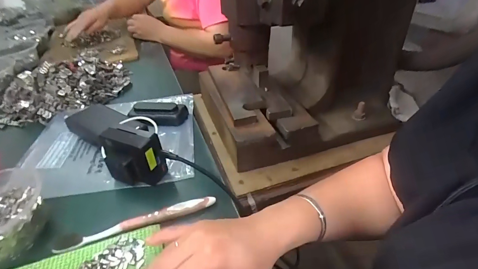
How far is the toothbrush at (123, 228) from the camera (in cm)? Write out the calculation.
Edge pixels: (51, 250), (216, 202)
Real size across the view ~ 20.2 cm
Size in pixels = sqrt((216 - 51)**2 + (250 - 202)**2) = 172 px
Focal length ~ 270 px
Distance = focal length * real size / size in pixels = 270 * 20.2 / 172 = 31.7 cm
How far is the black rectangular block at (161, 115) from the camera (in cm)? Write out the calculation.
Edge pixels: (128, 113), (188, 114)
Real size across the view ~ 11.1 cm
Size in pixels = sqrt((188 - 128)**2 + (114 - 113)**2) = 60 px
Distance = focal length * real size / size in pixels = 270 * 11.1 / 60 = 50.0 cm
